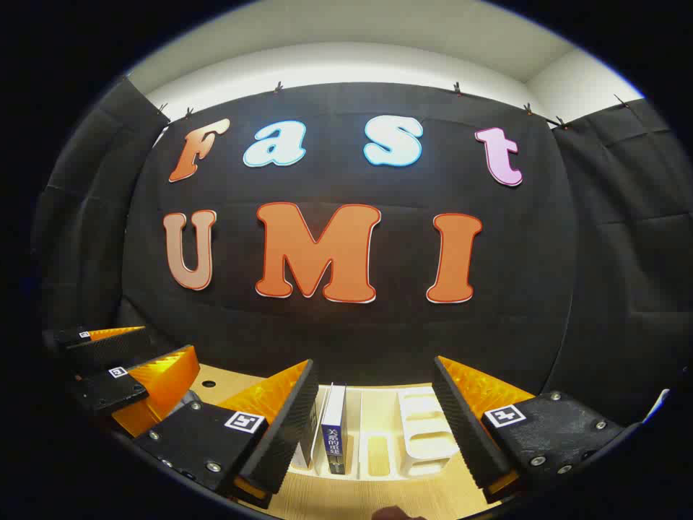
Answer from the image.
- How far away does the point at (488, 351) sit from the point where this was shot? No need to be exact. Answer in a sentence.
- It's roughly 692 mm from the lens.
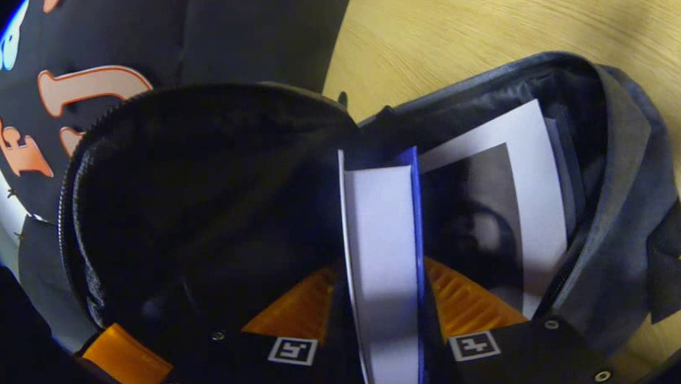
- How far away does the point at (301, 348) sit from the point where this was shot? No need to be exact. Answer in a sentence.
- It's roughly 72 mm from the lens.
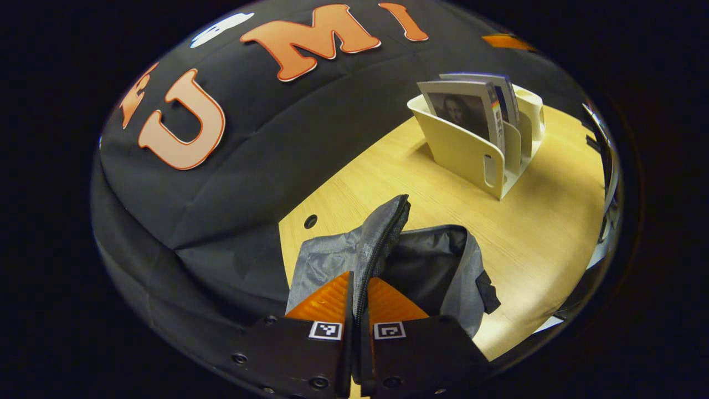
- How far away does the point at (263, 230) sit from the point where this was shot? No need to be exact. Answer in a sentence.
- It's roughly 678 mm from the lens.
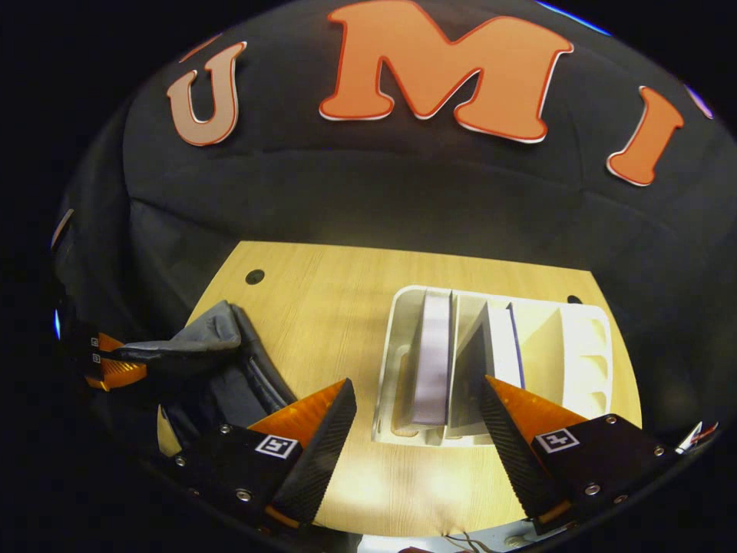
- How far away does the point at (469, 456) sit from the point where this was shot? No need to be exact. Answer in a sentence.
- It's roughly 270 mm from the lens.
